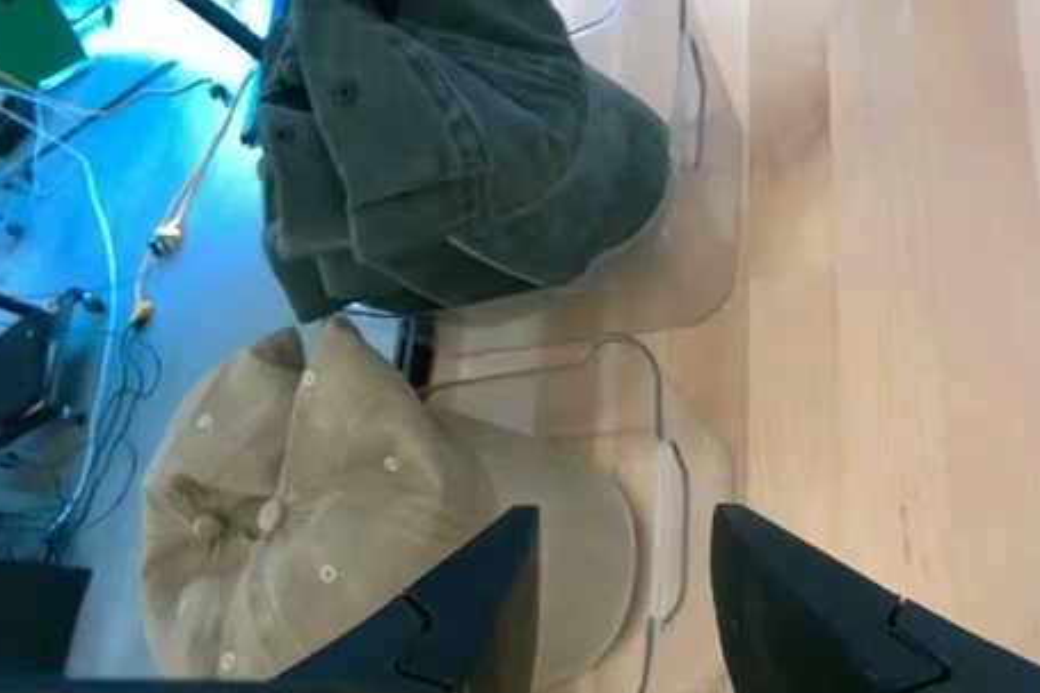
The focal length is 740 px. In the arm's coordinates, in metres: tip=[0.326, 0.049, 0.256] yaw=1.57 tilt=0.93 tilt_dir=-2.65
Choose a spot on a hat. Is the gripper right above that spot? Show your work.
Hat: pixel (277, 561)
Where the gripper would land: (923, 683)
Gap right in the image ≈ -0.248 m
Gap up in the image ≈ 0.057 m
Image right, in the arm's axes = (cos(yaw), sin(yaw)) = (cos(1.57), sin(1.57)) = (0.001, 1.000)
Image up, in the arm's axes = (-sin(yaw), cos(yaw)) = (-1.000, 0.001)
Move = gap right · image right + gap up · image up = -0.248 · (0.001, 1.000) + 0.057 · (-1.000, 0.001) = (-0.057, -0.248) m
Target = tip + move = (0.326, 0.049) + (-0.057, -0.248) = (0.269, -0.199) m
Distance to move = √((-0.057)² + (-0.248)²) = 0.254 m
Lined up (within 0.02 m)? 0.254 ≥ 0.02, so no
